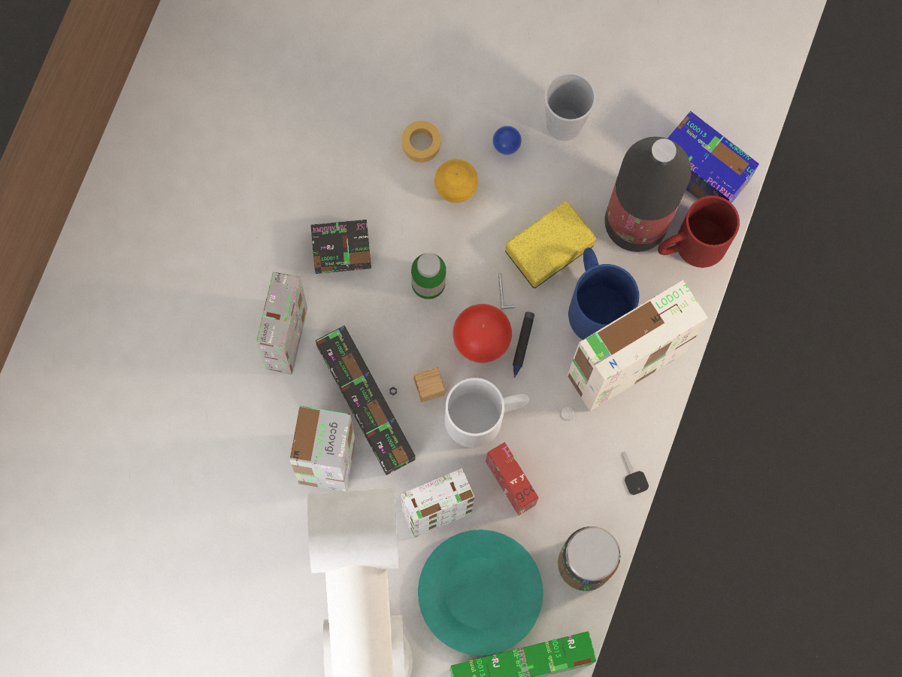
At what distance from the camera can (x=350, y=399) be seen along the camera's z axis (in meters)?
2.612

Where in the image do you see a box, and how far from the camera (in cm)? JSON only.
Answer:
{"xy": [322, 448], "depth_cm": 243.6}

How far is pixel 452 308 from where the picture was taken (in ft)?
8.800

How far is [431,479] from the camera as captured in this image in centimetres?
263.0

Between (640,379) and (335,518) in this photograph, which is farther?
(640,379)

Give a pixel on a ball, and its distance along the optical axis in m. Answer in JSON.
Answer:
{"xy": [506, 140], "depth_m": 2.695}

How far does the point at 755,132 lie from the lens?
2744 mm

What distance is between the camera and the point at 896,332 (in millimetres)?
3655

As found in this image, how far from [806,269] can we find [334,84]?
1.263m

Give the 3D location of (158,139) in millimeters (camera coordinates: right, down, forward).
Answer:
(-404, -275, 2728)

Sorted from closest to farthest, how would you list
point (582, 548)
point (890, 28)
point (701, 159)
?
1. point (582, 548)
2. point (701, 159)
3. point (890, 28)

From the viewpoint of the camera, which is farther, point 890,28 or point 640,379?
point 890,28

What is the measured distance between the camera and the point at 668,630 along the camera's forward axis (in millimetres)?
3528

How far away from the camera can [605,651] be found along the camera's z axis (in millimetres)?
3518

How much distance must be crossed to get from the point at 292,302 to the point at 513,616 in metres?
0.504

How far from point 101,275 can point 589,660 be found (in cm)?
83.8

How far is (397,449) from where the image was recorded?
259.9 centimetres

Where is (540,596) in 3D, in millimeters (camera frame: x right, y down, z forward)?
(117, 338, 2583)

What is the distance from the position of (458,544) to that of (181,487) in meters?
0.375
